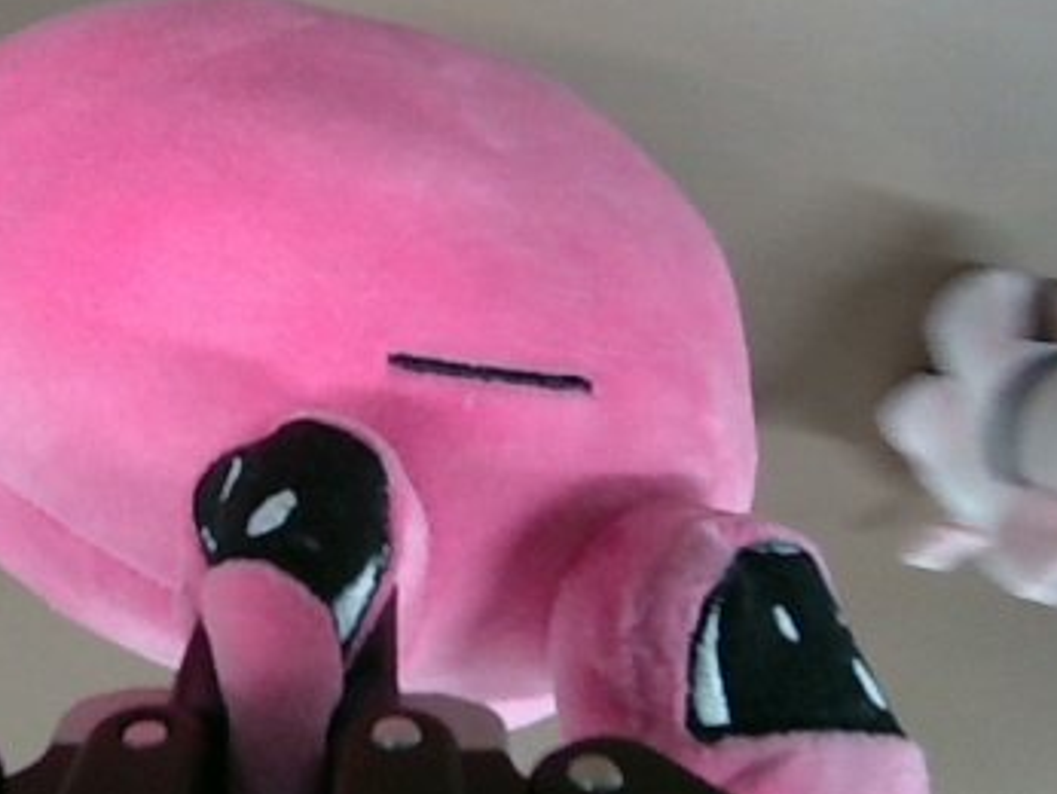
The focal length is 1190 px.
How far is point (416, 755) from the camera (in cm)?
11.5
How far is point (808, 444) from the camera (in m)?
0.57
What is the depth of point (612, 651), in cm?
15.5
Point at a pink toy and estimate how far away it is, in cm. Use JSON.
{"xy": [273, 313], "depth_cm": 17.3}
